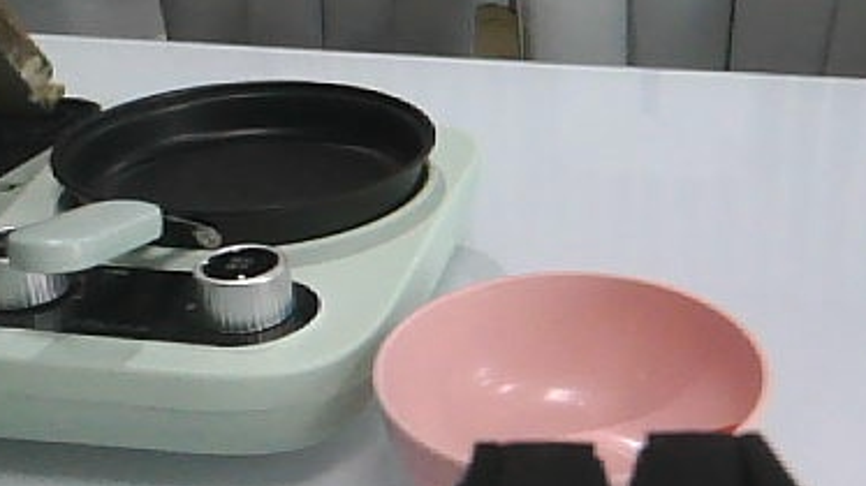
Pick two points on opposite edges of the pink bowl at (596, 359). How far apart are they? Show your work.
Physical size: about 12.9 cm
Edge pixels: (381, 399), (767, 373)
Size in the image = sqrt((767 - 381)^2 + (399 - 373)^2) = 387 px
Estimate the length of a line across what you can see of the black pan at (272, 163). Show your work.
Physical size: about 15.9 cm
Edge pixels: (52, 162), (424, 162)
Size in the image = 424 - 52 = 372 px
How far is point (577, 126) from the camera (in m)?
0.779
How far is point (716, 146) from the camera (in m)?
0.750
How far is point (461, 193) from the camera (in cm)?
53.0
